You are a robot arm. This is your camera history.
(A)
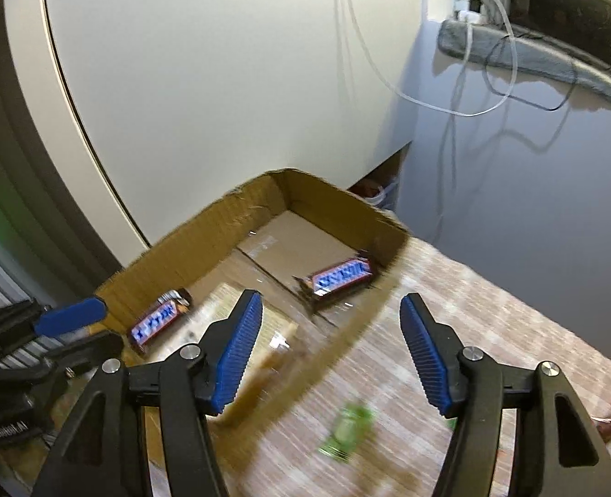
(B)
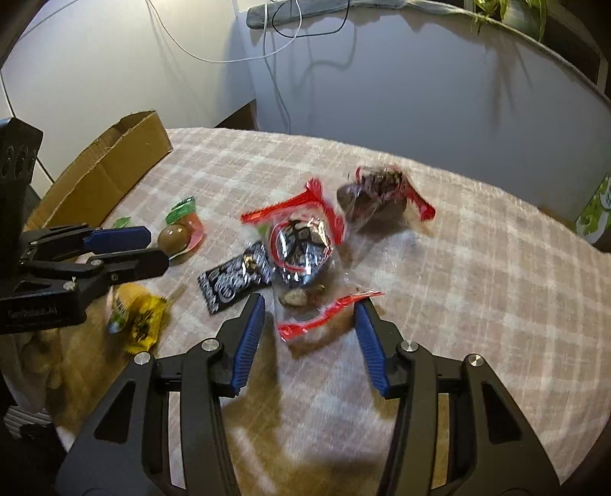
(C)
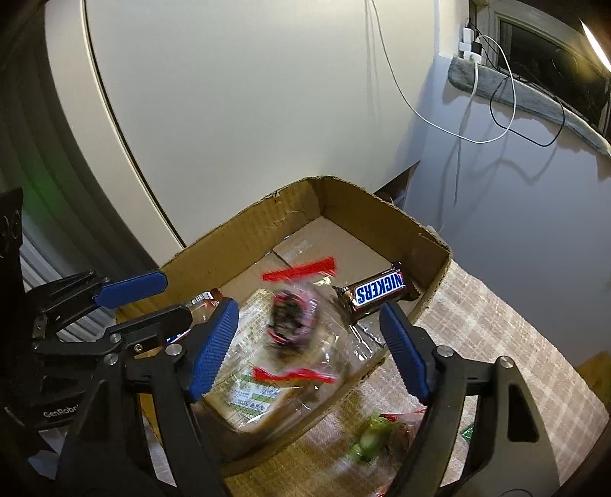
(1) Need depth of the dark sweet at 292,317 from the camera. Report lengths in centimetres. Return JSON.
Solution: {"value_cm": 14.2}
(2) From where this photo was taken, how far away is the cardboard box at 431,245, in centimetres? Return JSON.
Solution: {"value_cm": 18.0}
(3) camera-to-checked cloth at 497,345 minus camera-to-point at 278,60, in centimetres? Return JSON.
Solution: {"value_cm": -4.8}
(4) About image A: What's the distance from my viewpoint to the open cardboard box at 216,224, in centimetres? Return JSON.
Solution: {"value_cm": 28.0}
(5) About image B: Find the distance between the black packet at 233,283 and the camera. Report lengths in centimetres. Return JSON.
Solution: {"value_cm": 13.5}
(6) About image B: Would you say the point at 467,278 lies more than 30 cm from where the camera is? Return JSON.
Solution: {"value": false}
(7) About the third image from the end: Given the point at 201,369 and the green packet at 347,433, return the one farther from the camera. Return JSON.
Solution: {"value": "green packet at 347,433"}
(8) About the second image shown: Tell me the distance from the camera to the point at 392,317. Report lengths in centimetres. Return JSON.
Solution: {"value_cm": 12.1}
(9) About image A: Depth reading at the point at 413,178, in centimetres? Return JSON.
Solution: {"value_cm": 73.4}
